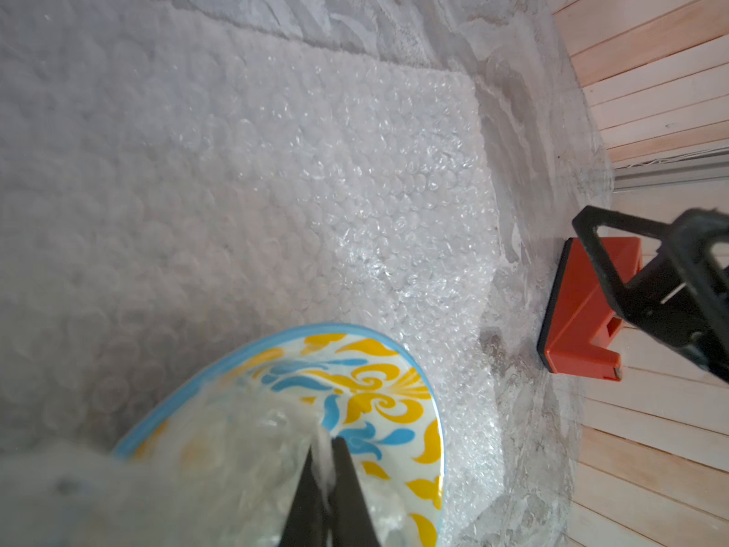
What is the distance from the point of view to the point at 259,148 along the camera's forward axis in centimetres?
11.2

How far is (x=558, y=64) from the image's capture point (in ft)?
1.120

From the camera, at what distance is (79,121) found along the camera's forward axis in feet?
0.245

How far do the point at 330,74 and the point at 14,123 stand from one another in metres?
0.107

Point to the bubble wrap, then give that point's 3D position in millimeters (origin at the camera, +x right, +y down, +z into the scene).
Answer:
[279, 190], at (-34, -31, 119)

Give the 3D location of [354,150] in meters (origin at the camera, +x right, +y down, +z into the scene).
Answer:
(-0.006, -0.054, 0.146)

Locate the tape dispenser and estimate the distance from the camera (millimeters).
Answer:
(582,307), 352 millimeters

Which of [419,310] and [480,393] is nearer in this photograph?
[419,310]

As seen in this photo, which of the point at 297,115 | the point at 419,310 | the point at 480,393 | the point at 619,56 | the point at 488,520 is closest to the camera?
the point at 297,115

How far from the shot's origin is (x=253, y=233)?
112 millimetres

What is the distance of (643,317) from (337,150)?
0.219 metres

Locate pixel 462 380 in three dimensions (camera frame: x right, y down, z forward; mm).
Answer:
(71, 75, 237)

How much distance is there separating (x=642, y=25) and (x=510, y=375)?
0.359m

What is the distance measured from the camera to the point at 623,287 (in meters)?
0.221

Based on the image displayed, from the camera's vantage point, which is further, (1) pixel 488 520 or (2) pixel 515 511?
(2) pixel 515 511

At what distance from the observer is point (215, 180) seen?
0.101 meters

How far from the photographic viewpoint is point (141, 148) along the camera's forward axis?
0.085 meters

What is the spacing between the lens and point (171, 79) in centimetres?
9.0

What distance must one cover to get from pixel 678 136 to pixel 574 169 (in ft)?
0.805

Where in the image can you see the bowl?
[375,392]
